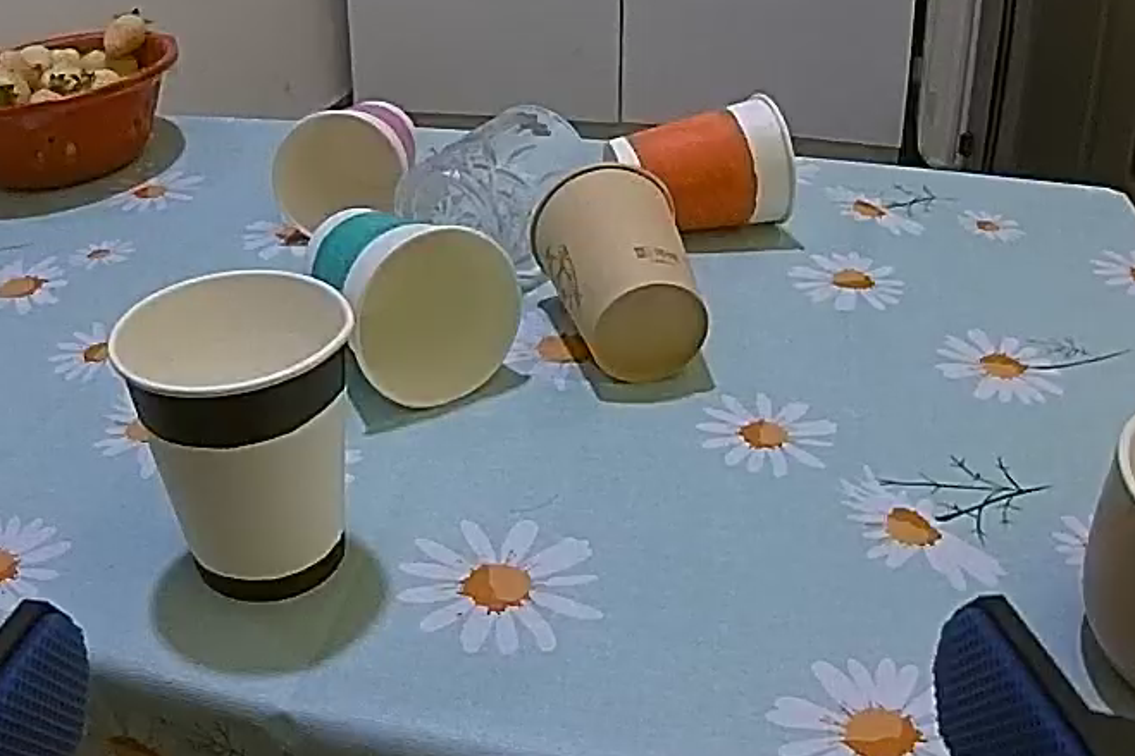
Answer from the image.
the black-banded paper cup at <254, 496> long side (millimeters): 105
true width of the black-banded paper cup at <254, 496> (millimeters): 59
the teal-sleeved cup at <434, 293> camera depth (millimeters): 419
estimated depth of the black-banded paper cup at <254, 496> (millimeters): 310
the red bowl depth (from camera) (millimeters): 644
